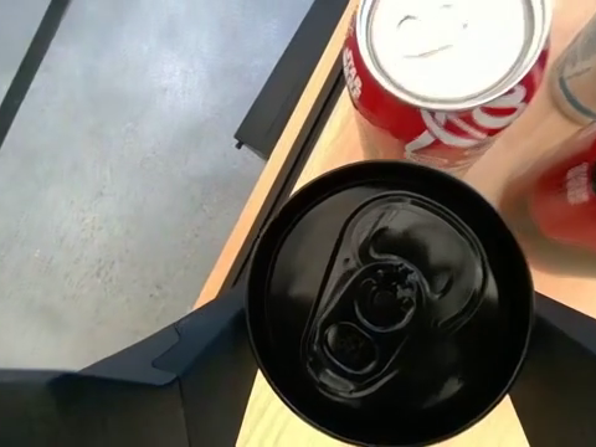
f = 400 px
Where along the depth axis is the black can located at (390, 302), counting from the camera? No need to be exact.
It's about 8 centimeters away.
Can you tell how far point (1, 298) is from the camera? No need to be exact.
Somewhere near 129 centimeters.
Quick one: point (184, 339) nearer the lens than point (9, 334)? Yes or no?
Yes
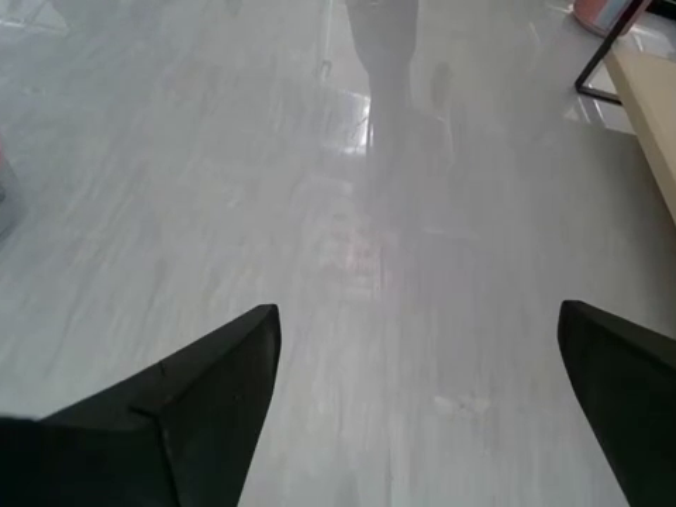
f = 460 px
Where along the depth axis is point (275, 82), counting from the camera? No need to be exact.
It's about 32 centimeters away.
Can you tell how far point (654, 485) is from the camera? No need to be exact.
Somewhere near 7 centimeters.
Quick one: point (626, 393) nearer the lens than point (603, 276)? Yes or no?
Yes
